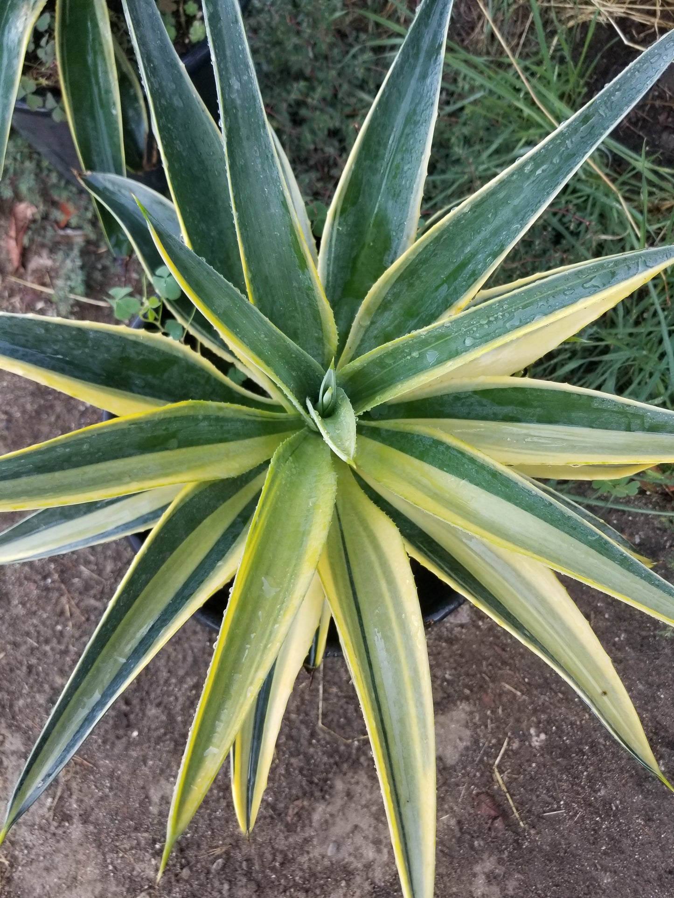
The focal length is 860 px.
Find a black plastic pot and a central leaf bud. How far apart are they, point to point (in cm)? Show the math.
Black plastic pot: at (422, 579), depth: about 71.9 cm
Central leaf bud: at (327, 393), depth: about 48.5 cm
Difference in the image plane: about 16.0 cm
Depth difference = 71.9 - 48.5 = 23.4 cm
Distance = sqrt(difference in the image plane^2 + depth difference^2) = sqrt(16.0^2 + 23.4^2) = 28.3 cm
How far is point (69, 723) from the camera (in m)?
0.494
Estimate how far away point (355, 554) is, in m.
0.521
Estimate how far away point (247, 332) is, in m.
0.460
